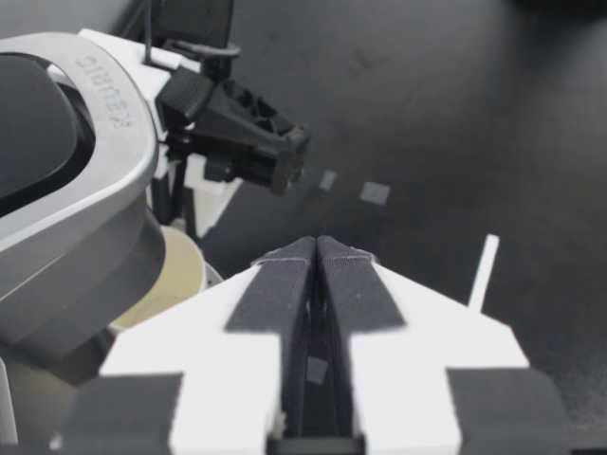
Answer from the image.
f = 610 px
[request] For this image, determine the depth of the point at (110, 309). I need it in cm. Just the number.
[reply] 28
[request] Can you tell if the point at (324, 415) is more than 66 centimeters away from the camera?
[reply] no
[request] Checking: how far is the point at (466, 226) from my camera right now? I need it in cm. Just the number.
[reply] 50
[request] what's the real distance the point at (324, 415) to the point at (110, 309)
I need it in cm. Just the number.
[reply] 21
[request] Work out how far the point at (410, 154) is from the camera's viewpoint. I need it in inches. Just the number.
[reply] 21
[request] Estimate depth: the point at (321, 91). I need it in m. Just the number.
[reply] 0.57
